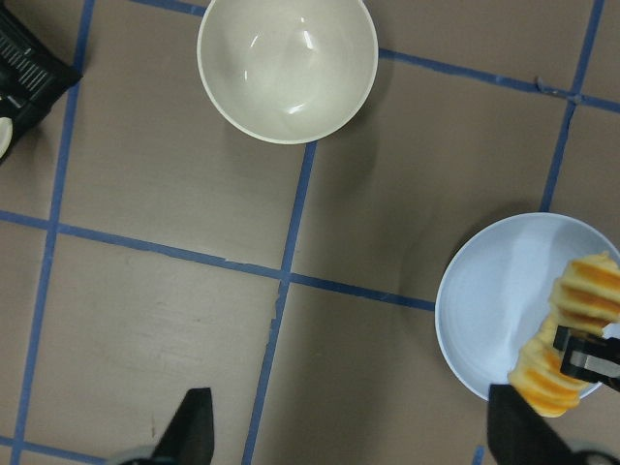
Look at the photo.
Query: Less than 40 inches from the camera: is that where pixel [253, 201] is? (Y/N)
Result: Y
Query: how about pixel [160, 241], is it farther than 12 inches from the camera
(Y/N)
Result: Y
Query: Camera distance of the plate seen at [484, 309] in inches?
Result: 18.2
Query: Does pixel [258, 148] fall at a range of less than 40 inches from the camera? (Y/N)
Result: Y
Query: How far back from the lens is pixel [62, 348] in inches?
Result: 18.3
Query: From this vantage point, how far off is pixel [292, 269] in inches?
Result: 18.1
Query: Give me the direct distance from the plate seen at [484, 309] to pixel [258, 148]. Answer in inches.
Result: 11.1
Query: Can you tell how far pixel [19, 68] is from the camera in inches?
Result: 16.2
